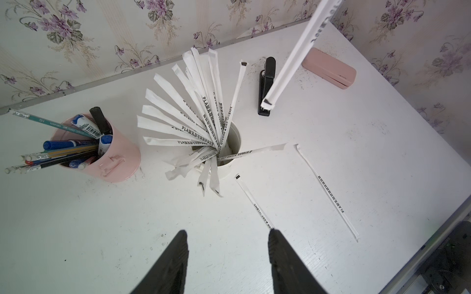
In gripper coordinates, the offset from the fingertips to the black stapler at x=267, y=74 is 94 mm to the right, 46 mm up and 417 mm forward.
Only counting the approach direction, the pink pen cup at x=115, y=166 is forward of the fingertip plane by 189 mm.
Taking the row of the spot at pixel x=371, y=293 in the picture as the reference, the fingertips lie above it.
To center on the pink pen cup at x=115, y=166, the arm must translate left.
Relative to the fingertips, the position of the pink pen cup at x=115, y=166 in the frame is higher.
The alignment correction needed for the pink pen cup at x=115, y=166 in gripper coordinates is 213 mm to the left and 81 mm down.
